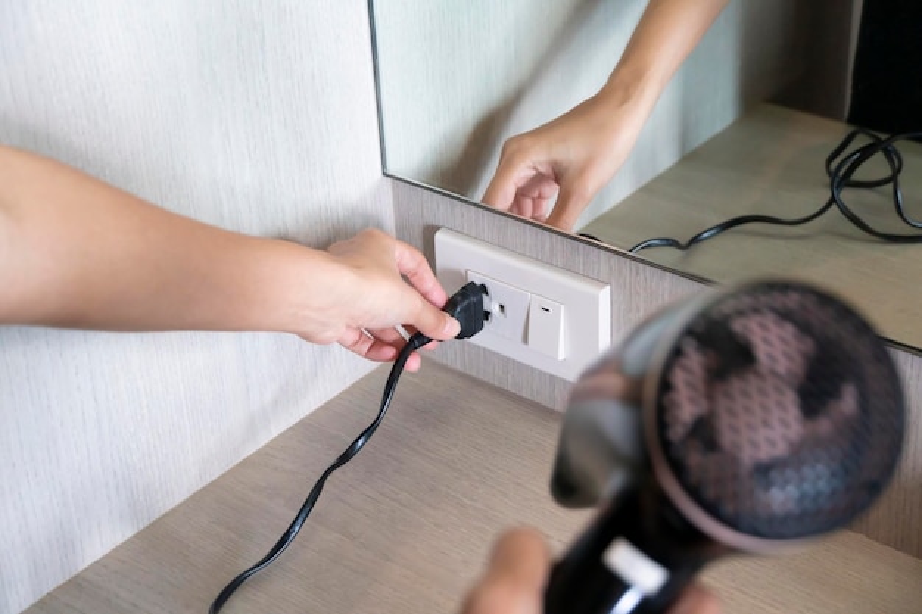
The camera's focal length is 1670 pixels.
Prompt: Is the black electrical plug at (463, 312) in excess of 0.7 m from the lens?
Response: yep

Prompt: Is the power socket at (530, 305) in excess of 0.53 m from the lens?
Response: yep

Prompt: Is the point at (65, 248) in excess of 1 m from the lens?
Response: nope

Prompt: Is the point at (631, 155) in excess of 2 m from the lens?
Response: nope

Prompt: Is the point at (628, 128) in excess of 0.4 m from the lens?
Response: yep

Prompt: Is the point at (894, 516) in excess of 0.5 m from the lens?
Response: yep

